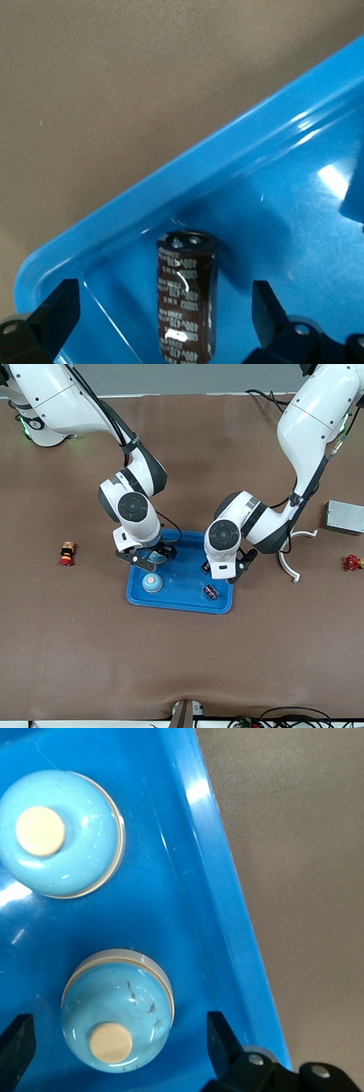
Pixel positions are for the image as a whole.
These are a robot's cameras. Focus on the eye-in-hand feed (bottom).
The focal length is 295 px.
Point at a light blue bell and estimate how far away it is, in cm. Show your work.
Position in the image: (117, 1021)
Opposite edges: (117, 949), (117, 1072)
Size in the image = 1072 - 949 = 123 px
True size ≈ 6.2 cm
Depth = focal length * true size / size in the image = 295 * 6.2 / 123 = 14.9 cm
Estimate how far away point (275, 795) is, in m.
0.157
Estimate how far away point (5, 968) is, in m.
0.176
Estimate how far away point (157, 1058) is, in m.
0.184
